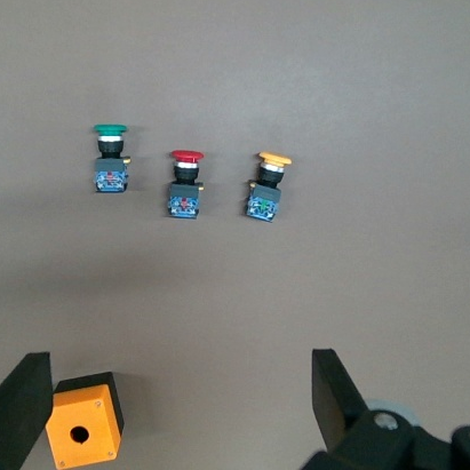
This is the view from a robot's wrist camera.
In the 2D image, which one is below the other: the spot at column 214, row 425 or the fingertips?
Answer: the spot at column 214, row 425
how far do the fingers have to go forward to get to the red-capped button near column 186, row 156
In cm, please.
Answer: 35.9 centimeters
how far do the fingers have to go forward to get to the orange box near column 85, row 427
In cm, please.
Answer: 32.1 centimeters
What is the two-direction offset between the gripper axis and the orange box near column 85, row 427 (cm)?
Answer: 13.2 centimeters to the left and 24.6 centimeters down
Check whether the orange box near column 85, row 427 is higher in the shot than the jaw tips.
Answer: no
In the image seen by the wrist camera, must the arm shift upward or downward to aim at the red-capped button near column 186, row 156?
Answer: up
